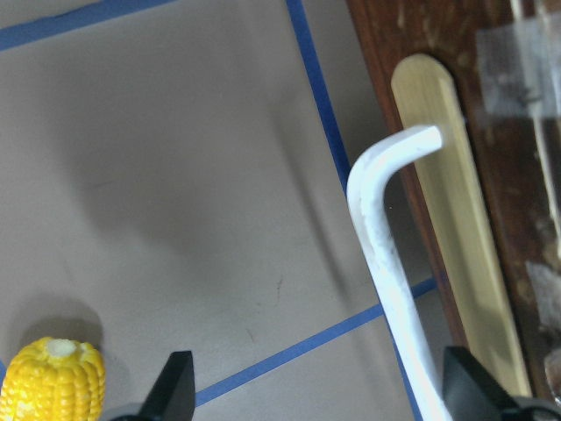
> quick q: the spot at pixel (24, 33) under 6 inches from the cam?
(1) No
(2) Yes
1
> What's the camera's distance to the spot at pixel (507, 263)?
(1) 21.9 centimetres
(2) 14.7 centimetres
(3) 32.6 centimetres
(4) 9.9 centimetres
2
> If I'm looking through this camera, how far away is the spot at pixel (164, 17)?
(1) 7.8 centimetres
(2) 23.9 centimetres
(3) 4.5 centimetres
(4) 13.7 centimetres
2
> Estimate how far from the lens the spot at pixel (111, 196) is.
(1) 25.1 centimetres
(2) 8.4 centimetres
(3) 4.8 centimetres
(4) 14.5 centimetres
1
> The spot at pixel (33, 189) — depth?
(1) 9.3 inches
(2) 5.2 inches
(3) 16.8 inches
1
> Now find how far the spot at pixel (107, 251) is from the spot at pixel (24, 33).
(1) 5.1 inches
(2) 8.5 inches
1
